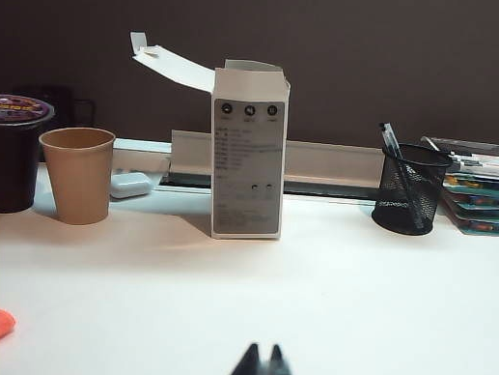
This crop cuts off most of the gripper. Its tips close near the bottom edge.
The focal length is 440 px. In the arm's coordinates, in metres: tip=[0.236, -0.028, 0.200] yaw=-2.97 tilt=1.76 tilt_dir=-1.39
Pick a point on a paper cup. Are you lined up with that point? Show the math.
Paper cup: pixel (77, 174)
Where the gripper would land if lowered straight down: below the image
Offset right in the image ≈ -0.227 m
Offset up in the image ≈ 0.368 m
Image right, in the arm's axes = (cos(yaw), sin(yaw)) = (cos(-2.97), sin(-2.97)) = (-0.985, -0.171)
Image up, in the arm's axes = (-sin(yaw), cos(yaw)) = (0.171, -0.985)
Move = offset right × image right + offset up × image up = -0.227 × (-0.985, -0.171) + 0.368 × (0.171, -0.985) = (0.287, -0.324) m
Target = tip + move = (0.236, -0.028) + (0.287, -0.324) = (0.523, -0.352) m
Distance to move = √(0.287² + (-0.324)²) = 0.433 m
Lined up (within 0.02 m)? 0.433 ≥ 0.02, so no
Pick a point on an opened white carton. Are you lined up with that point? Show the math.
Opened white carton: pixel (247, 152)
Where the gripper would land if lowered straight down: below the image
Offset right in the image ≈ -0.050 m
Offset up in the image ≈ 0.374 m
Image right, in the arm's axes = (cos(yaw), sin(yaw)) = (cos(-2.97), sin(-2.97)) = (-0.985, -0.171)
Image up, in the arm's axes = (-sin(yaw), cos(yaw)) = (0.171, -0.985)
Move = offset right × image right + offset up × image up = -0.050 × (-0.985, -0.171) + 0.374 × (0.171, -0.985) = (0.113, -0.360) m
Target = tip + move = (0.236, -0.028) + (0.113, -0.360) = (0.349, -0.388) m
Distance to move = √(0.113² + (-0.360)²) = 0.377 m
Lined up (within 0.02 m)? 0.377 ≥ 0.02, so no
